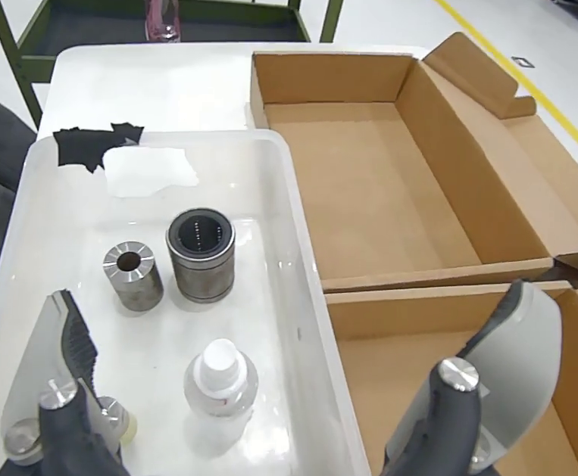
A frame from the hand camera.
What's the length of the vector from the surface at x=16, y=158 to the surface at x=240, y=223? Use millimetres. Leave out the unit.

536

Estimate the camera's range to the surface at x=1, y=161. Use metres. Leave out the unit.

0.621

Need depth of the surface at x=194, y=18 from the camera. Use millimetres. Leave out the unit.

1015

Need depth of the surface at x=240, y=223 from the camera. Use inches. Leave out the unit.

14.7

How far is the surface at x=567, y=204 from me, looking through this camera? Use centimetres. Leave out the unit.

48.6

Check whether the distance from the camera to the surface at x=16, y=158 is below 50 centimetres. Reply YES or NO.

NO

